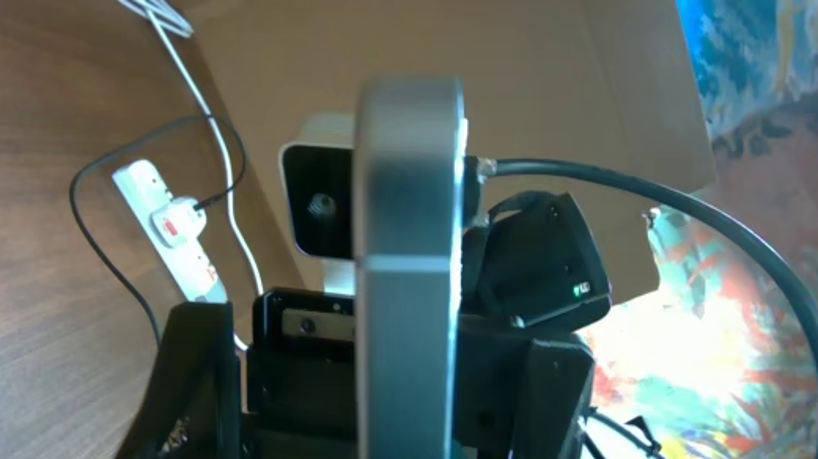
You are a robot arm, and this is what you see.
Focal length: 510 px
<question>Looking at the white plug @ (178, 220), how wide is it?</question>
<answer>Around 52 mm, I'd say.</answer>
